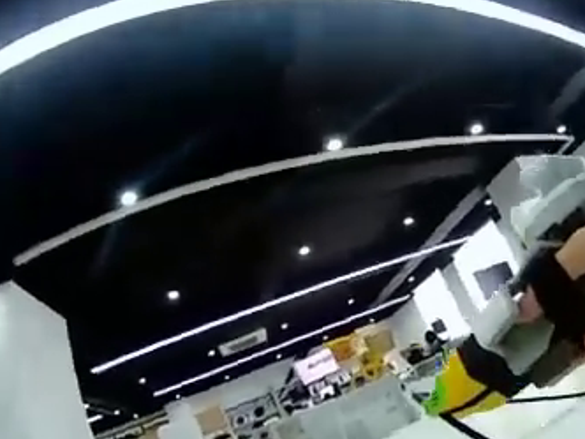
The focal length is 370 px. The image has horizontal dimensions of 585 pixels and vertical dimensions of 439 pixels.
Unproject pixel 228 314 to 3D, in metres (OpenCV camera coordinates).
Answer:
(-0.946, 1.309, 5.168)

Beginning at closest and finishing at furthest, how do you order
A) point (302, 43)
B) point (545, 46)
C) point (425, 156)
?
point (302, 43) → point (545, 46) → point (425, 156)

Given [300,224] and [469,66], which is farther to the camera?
[300,224]

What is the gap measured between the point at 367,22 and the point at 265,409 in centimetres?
463.5

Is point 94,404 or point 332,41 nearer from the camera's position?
point 332,41

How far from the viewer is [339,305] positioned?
209.91 inches

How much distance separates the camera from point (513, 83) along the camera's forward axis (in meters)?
3.046

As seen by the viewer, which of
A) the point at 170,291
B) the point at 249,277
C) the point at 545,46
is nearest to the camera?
the point at 545,46

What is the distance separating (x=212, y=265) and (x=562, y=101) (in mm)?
4487

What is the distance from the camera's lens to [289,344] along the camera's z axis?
16.915 ft

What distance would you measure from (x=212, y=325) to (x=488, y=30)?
4.619 m

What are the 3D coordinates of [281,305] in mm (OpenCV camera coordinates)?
(-172, 1190, 5119)

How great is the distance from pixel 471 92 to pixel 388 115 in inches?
33.26

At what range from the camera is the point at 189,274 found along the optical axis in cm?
411.0

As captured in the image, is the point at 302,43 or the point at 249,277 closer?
the point at 302,43

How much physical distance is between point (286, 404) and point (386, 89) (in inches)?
160.49

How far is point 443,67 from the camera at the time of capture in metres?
2.768

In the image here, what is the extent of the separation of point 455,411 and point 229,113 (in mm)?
2671

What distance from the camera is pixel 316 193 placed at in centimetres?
374.6

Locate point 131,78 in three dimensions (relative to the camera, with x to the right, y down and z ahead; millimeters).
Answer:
(-1040, -916, 2076)

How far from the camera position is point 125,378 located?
16.665 ft

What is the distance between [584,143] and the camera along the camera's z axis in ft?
13.829

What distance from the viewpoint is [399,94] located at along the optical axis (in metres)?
2.945
